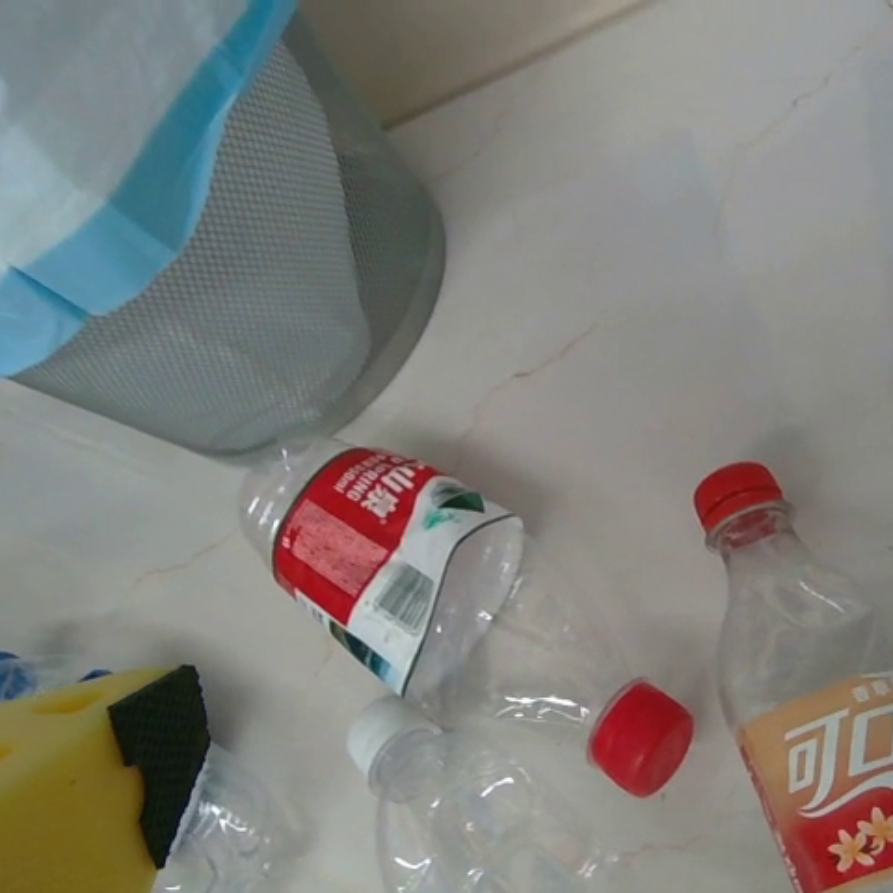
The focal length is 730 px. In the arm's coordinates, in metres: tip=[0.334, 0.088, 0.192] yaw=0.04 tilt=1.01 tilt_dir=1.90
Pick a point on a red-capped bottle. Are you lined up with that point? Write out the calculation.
Red-capped bottle: at (804, 707)
Spot straight below the gripper: (757, 770)
Error right in the picture ≈ 0.016 m
Error up in the picture ≈ 0.015 m
Picture right, in the arm's axes = (cos(yaw), sin(yaw)) = (cos(0.04), sin(0.04)) = (0.999, 0.040)
Picture up, in the arm's axes = (-sin(yaw), cos(yaw)) = (-0.040, 0.999)
Move = error right × picture right + error up × picture up = 0.016 × (0.999, 0.040) + 0.015 × (-0.040, 0.999) = (0.015, 0.016) m
Goal = tip + move = (0.334, 0.088) + (0.015, 0.016) = (0.349, 0.104) m
Distance to move = √(0.015² + 0.016²) = 0.022 m
Lined up (within 0.02 m)? 0.022 ≥ 0.02, so no
